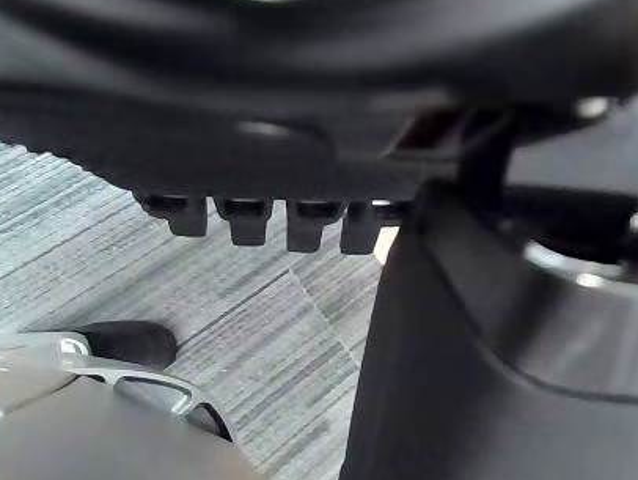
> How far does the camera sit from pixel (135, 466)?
73 millimeters
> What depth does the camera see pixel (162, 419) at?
104 millimeters
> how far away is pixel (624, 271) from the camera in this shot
44 millimeters
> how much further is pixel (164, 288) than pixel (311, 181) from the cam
502 millimeters
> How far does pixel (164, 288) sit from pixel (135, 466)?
530 millimeters
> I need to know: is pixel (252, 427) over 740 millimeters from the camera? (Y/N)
N
